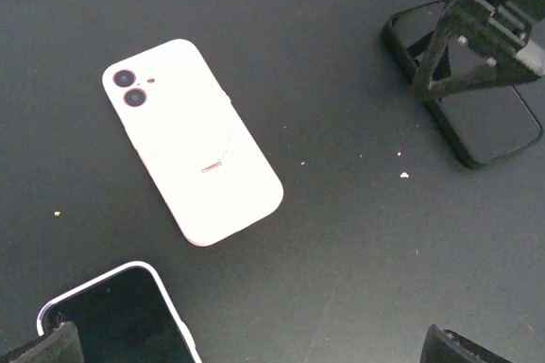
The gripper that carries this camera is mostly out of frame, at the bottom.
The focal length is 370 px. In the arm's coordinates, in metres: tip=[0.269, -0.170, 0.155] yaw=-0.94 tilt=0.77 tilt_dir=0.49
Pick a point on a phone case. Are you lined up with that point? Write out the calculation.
Phone case: at (184, 331)
Spot straight below the gripper: (221, 345)
Gap right in the image ~ -0.024 m
Gap up in the image ~ 0.009 m
Image right, in the arm's axes = (cos(yaw), sin(yaw)) = (cos(-0.94), sin(-0.94)) = (0.590, -0.808)
Image up, in the arm's axes = (-sin(yaw), cos(yaw)) = (0.808, 0.590)
Move = gap right * image right + gap up * image up = -0.024 * (0.590, -0.808) + 0.009 * (0.808, 0.590) = (-0.007, 0.025) m
Target = tip + move = (0.269, -0.170) + (-0.007, 0.025) = (0.262, -0.145) m
Distance to move = sqrt((-0.007)**2 + 0.025**2) = 0.026 m
Lined up (within 0.02 m)? 0.026 >= 0.02, so no
